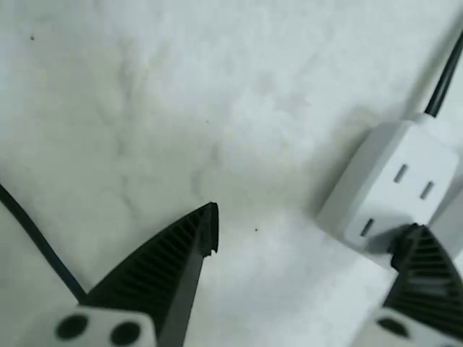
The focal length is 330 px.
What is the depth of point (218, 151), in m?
0.133
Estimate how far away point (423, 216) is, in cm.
11.8
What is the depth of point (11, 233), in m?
0.139
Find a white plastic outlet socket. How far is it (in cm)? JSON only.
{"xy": [394, 182], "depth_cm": 11.6}
